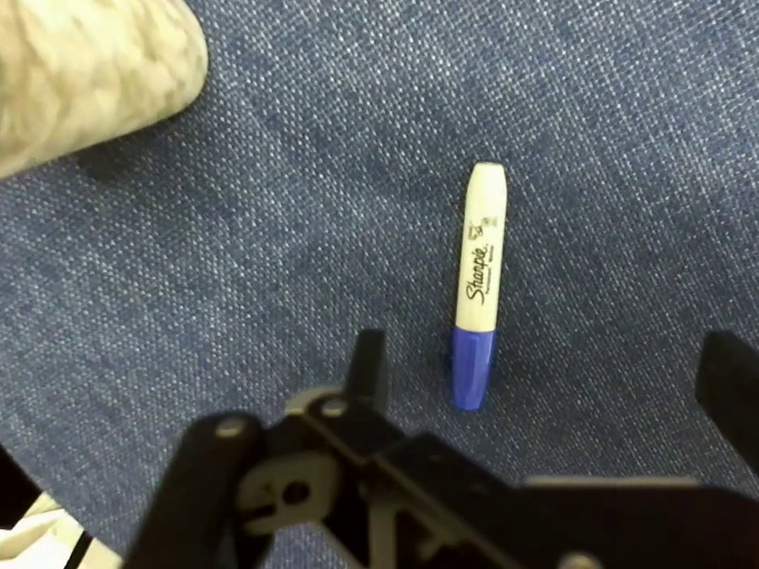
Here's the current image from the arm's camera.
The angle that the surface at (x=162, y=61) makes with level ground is 86 degrees.
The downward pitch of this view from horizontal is 66 degrees.
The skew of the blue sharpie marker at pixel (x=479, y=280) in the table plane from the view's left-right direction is 90 degrees.
